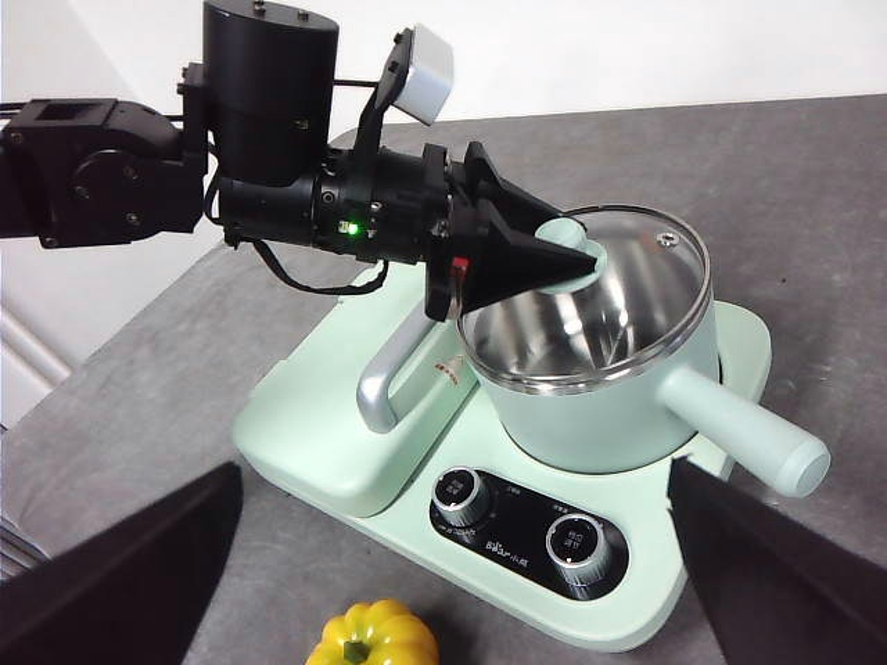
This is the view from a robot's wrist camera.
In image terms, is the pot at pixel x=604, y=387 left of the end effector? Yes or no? No
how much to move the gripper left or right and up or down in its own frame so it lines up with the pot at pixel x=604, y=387 Right by 8.0 cm / down by 7.7 cm
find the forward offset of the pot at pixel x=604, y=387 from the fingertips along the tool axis 19.6 cm
